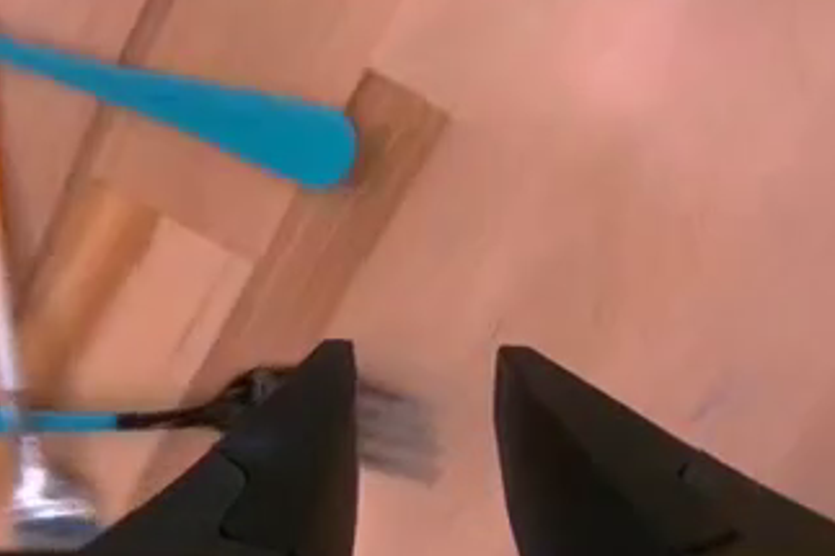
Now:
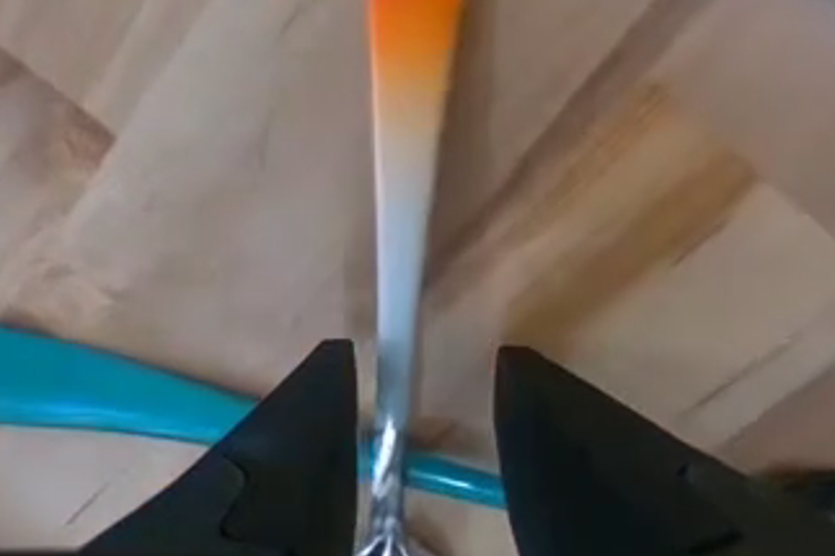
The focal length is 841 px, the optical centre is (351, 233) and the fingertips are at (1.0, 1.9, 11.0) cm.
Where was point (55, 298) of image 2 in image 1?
out of view
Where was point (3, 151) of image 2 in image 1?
out of view
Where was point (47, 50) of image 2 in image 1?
out of view
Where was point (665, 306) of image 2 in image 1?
[140, 292]
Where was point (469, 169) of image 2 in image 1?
[21, 241]
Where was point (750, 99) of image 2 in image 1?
[141, 178]
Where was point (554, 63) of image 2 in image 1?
[46, 179]
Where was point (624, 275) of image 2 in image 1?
[115, 280]
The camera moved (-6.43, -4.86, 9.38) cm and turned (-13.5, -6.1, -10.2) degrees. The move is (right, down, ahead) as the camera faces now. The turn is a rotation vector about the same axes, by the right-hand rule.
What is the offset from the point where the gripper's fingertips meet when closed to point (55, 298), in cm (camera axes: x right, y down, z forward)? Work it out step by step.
Same point in image 1: out of view, so can't triangulate
Estimated depth ≈ 12.1 cm
Right of the camera = (x − centre x) × depth ÷ focal length = (55 − 351) × 12.1 ÷ 841 = -4.3 cm
Down from the camera = (y − centre y) × depth ÷ focal length = (298 − 233) × 12.1 ÷ 841 = 0.9 cm
From the fingertips = (right, down, depth) − fingertips = (-4.3, 0.9, 12.1) − (1.0, 1.9, 11.0) = (-5.3, -1.0, 1.1) cm
Would the fingertips close on that exact spot? no
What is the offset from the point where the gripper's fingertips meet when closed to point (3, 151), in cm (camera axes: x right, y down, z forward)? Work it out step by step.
Same point in image 1: out of view, so can't triangulate
Estimated depth ≈ 11.2 cm
Right of the camera = (x − centre x) × depth ÷ focal length = (3 − 351) × 11.2 ÷ 841 = -4.6 cm
Down from the camera = (y − centre y) × depth ÷ focal length = (151 − 233) × 11.2 ÷ 841 = -1.1 cm
From the fingertips = (right, down, depth) − fingertips = (-4.6, -1.1, 11.2) − (1.0, 1.9, 11.0) = (-5.6, -3.0, 0.2) cm
Would the fingertips close on that exact spot? no
